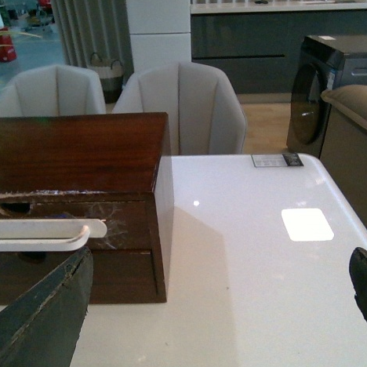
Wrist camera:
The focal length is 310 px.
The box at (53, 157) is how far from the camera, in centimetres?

About 46.0 centimetres.

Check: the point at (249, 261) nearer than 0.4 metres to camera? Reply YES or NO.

NO.

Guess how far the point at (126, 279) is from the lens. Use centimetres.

About 44.8 centimetres.

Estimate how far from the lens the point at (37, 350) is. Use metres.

About 0.071 metres.

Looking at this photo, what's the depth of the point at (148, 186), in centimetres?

About 37.8 centimetres.

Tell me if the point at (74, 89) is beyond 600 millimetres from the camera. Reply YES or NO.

YES.

